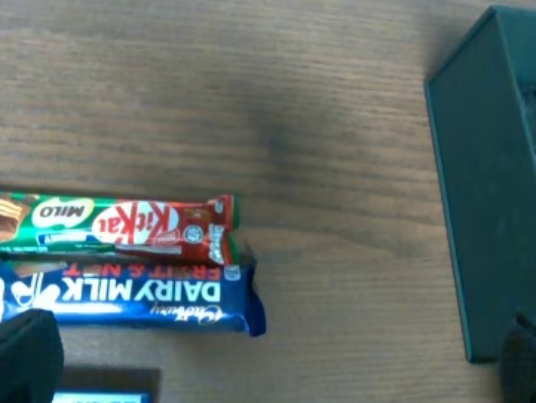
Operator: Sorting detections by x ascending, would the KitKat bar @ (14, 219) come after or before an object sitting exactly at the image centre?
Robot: before
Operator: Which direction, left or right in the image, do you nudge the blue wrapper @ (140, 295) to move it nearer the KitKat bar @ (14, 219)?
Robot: left
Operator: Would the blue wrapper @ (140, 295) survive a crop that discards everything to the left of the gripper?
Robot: no
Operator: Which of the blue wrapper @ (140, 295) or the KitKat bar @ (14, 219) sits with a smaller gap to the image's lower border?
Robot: the blue wrapper
